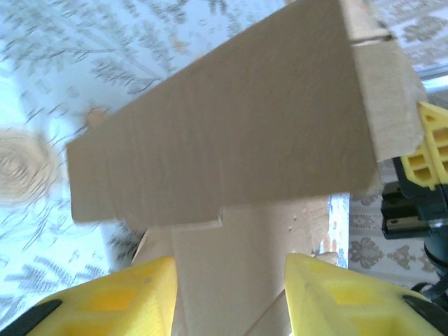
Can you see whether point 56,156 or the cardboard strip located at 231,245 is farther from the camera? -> the cardboard strip located at 231,245
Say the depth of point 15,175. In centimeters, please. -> 14.0 centimeters
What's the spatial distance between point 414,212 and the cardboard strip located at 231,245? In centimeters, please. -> 16.5 centimeters
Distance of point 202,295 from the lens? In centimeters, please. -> 23.8 centimeters
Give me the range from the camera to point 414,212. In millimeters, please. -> 228 millimeters
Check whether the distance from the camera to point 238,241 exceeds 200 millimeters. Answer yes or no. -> yes
